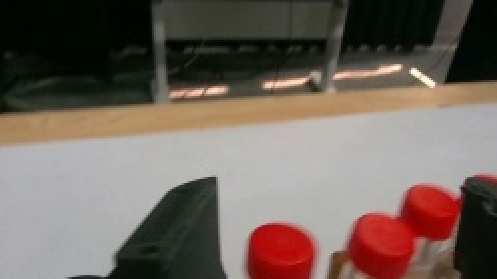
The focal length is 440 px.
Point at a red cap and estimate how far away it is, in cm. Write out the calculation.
Location: (280, 256)
Edges: (248, 259), (312, 259)
Span in the image = 312 - 248 = 64 px
Real span: about 1.8 cm
Distance from the camera = focal length * real span / span in the image = 440 * 1.8 / 64 = 12.4 cm
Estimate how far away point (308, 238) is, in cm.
12.8
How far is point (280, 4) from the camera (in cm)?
170.7
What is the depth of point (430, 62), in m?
2.530
